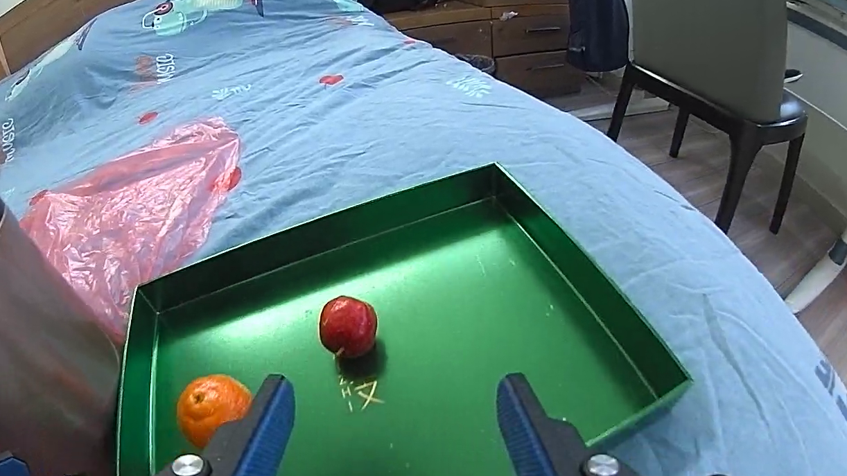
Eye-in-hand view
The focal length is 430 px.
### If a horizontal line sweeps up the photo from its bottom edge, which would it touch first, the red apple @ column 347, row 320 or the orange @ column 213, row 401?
the orange

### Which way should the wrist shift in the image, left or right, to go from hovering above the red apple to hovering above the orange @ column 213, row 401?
left

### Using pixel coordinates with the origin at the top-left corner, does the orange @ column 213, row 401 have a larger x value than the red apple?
no

